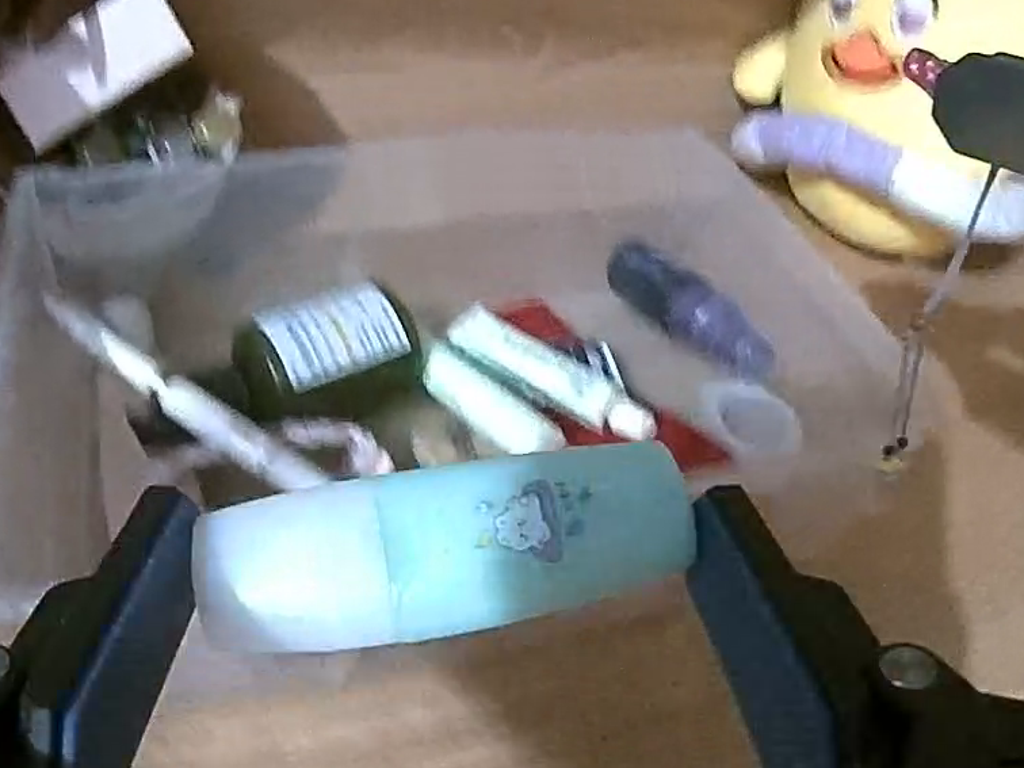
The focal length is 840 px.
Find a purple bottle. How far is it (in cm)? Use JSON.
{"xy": [646, 282], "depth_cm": 32.0}
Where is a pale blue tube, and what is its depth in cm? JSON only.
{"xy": [511, 538], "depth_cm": 11.0}
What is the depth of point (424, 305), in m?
0.336
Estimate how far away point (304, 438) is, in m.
0.241
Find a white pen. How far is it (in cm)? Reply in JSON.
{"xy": [179, 397], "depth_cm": 23.0}
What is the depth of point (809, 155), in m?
0.355
